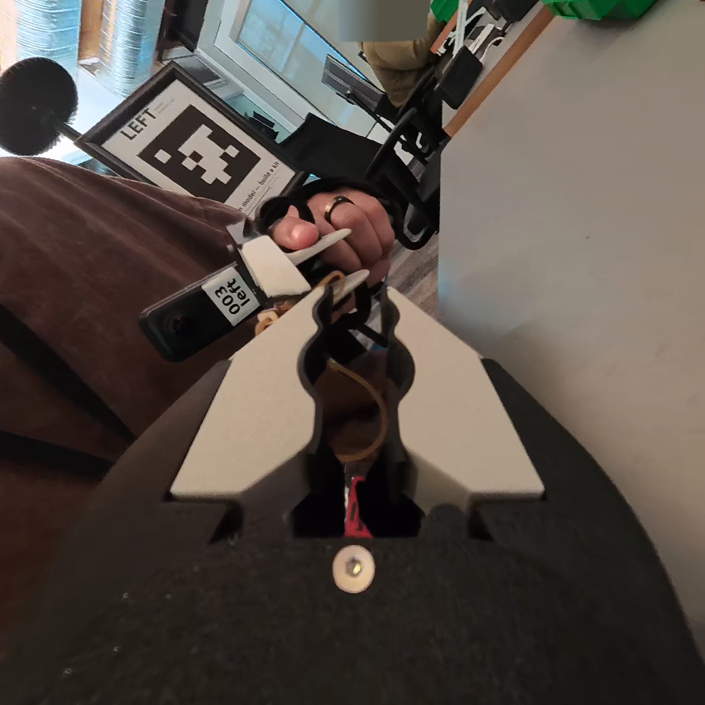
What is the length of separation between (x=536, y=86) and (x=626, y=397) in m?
0.47

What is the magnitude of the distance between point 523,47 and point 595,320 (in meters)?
0.66

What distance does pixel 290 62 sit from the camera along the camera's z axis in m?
4.39

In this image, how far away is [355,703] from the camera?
0.04 m

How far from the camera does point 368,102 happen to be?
5.595ft

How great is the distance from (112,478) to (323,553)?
4.3 centimetres

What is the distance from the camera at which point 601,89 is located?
28.1cm

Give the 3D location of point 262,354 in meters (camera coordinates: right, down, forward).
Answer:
(-0.024, 0.000, 0.097)

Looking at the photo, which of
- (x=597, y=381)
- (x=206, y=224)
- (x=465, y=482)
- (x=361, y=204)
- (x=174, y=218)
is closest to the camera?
(x=465, y=482)

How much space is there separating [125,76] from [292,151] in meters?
3.01

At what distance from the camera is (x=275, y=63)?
4.43 metres

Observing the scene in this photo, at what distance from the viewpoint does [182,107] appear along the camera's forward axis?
24.22 inches

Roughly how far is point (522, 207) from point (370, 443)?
239 mm

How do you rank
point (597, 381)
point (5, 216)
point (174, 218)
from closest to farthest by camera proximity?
point (597, 381) < point (5, 216) < point (174, 218)

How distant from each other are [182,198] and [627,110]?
0.43 m

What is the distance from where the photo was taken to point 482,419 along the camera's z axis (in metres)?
0.08

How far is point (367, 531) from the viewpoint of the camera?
0.21m

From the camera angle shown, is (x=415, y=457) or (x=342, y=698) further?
(x=415, y=457)

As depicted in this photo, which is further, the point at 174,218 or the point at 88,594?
the point at 174,218

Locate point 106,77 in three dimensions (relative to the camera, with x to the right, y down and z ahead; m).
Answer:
(-2.176, -2.450, 2.993)

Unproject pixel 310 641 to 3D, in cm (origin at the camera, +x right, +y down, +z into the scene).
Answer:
(-0.5, 3.5, 4.6)

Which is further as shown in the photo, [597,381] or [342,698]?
[597,381]

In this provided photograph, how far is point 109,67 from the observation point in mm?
2929
